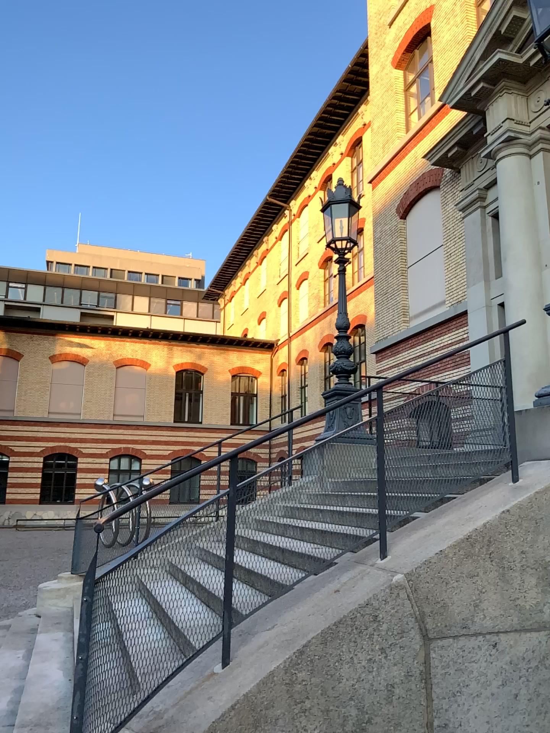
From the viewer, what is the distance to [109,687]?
2.35m

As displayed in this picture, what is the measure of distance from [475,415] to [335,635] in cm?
173

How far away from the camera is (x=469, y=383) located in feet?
12.9

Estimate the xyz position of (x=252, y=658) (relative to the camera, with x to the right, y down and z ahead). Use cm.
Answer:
(-10, 139, 282)

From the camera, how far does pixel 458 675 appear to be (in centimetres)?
314

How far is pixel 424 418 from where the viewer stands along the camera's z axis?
3.74m

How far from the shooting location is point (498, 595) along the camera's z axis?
3.32m

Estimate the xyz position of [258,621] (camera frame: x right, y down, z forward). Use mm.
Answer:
(-83, 1357, 3143)

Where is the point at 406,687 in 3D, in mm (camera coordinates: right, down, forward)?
(659, 1628, 3016)

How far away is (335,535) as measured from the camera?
3.31m

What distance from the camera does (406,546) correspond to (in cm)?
338

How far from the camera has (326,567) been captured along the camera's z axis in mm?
3404

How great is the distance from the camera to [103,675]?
7.64 ft

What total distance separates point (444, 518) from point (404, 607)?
0.67 metres
